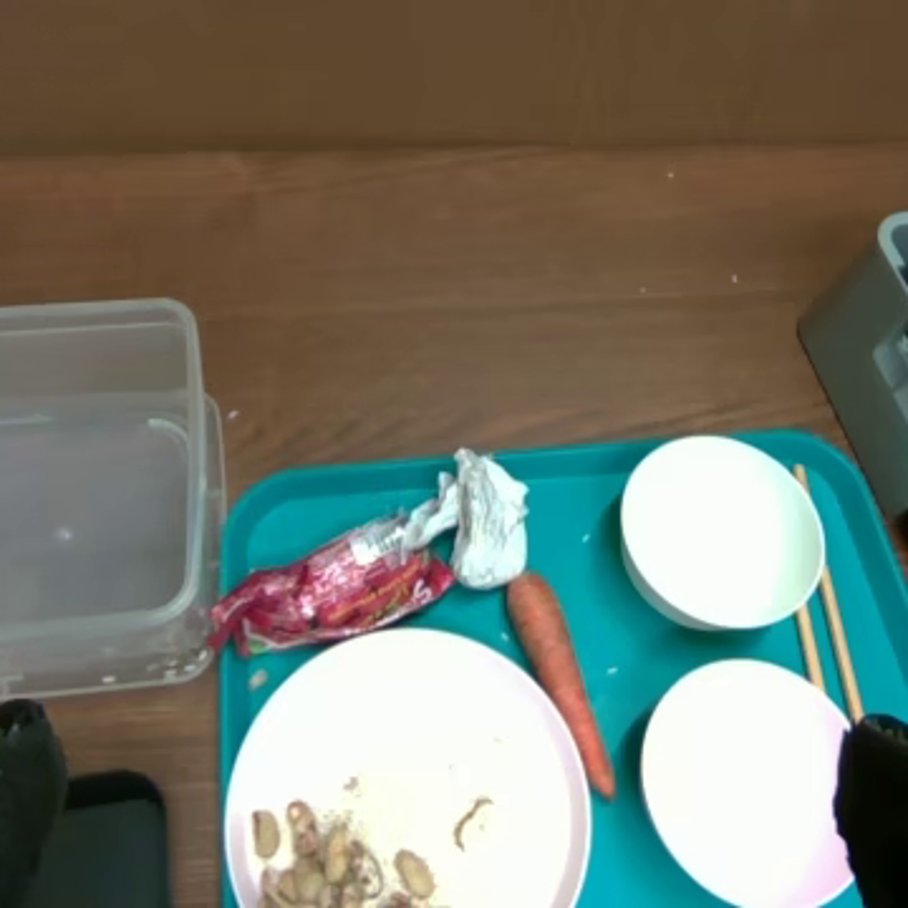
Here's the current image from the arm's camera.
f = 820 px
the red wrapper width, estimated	5.0 cm
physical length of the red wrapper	12.9 cm
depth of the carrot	46.9 cm
